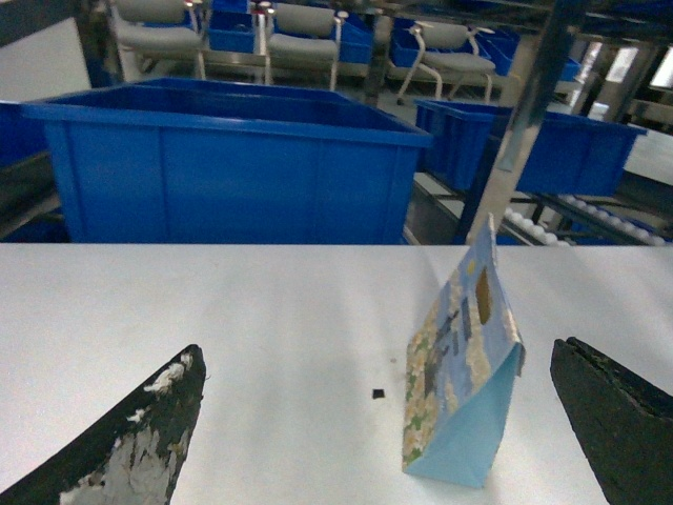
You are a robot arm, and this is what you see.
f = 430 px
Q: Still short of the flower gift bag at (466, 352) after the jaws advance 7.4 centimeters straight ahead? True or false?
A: true
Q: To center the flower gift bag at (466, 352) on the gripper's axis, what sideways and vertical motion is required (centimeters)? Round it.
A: It's 7 centimeters to the right and 12 centimeters down.
